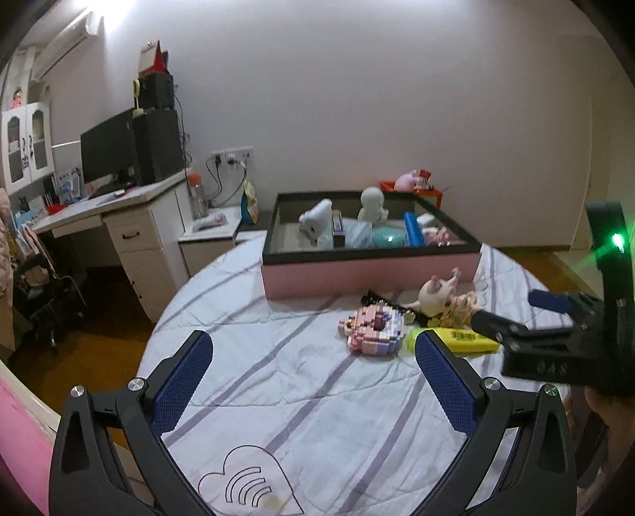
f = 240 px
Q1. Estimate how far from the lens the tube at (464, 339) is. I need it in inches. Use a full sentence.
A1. The z-distance from the camera to the tube at (464, 339) is 7.7 in.

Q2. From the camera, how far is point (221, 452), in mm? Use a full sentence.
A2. Along the camera's viewing axis, point (221, 452) is 127 mm out.

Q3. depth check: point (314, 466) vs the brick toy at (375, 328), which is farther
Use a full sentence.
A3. Of point (314, 466) and the brick toy at (375, 328), the one farther from the camera is the brick toy at (375, 328).

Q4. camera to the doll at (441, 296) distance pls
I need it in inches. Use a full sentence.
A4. In camera coordinates, the doll at (441, 296) has a depth of 8.6 in.

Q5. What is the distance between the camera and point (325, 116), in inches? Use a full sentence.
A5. From the lens, point (325, 116) is about 46.0 in away.

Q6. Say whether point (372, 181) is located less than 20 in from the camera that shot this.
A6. No.

